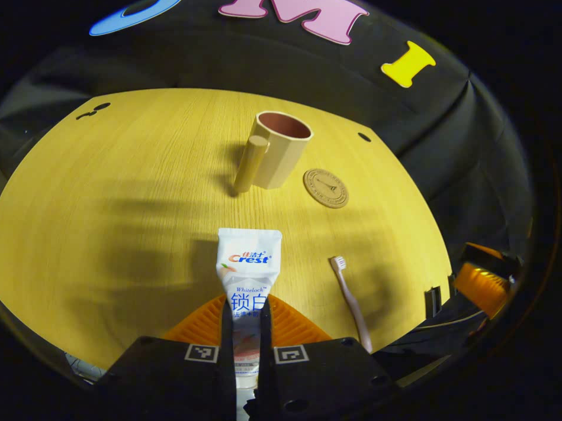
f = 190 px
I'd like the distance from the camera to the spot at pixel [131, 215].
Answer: 18.2 cm
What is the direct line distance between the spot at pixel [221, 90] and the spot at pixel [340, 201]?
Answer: 51.2 cm
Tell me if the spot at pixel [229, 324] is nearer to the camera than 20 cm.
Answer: yes
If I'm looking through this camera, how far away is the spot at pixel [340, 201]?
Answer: 32.7 cm
